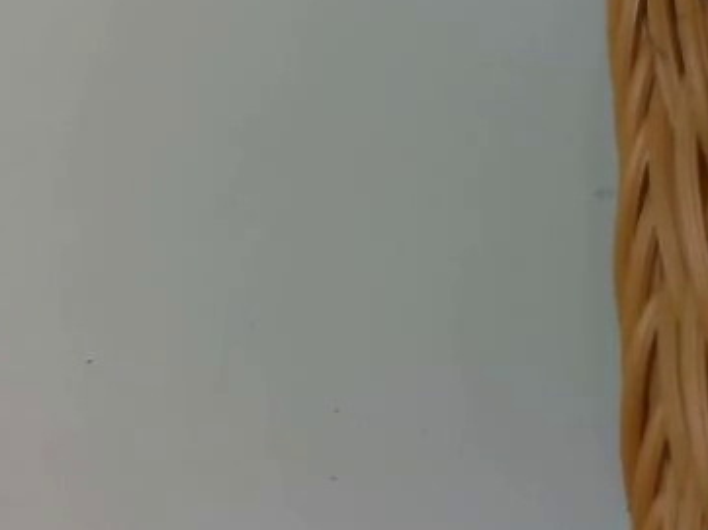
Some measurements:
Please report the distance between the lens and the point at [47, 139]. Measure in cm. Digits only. 27.1
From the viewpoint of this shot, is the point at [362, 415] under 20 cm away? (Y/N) N
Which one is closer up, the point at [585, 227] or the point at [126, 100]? point at [126, 100]
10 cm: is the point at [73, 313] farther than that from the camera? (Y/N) Y
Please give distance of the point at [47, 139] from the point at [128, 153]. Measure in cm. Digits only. 1.8
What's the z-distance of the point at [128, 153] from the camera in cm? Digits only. 27.9
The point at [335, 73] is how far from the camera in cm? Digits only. 30.7
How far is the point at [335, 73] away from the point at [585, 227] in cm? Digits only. 8.4
